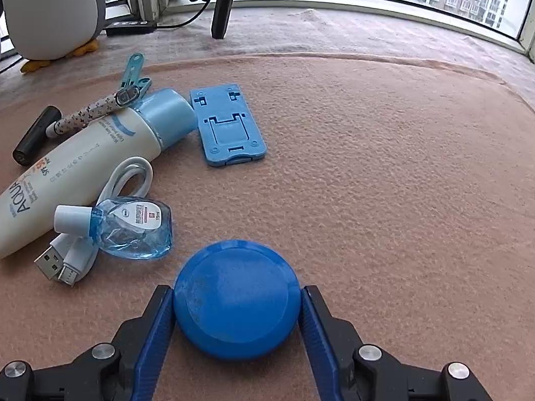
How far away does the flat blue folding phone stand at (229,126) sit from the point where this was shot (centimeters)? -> about 19.3 centimeters
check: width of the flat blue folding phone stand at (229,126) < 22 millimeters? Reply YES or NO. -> NO
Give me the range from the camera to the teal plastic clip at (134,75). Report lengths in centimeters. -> about 21.2 centimeters
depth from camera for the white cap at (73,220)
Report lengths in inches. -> about 4.9 inches
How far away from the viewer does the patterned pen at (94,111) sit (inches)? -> about 6.6 inches
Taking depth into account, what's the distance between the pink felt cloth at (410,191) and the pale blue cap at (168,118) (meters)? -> about 0.151 meters
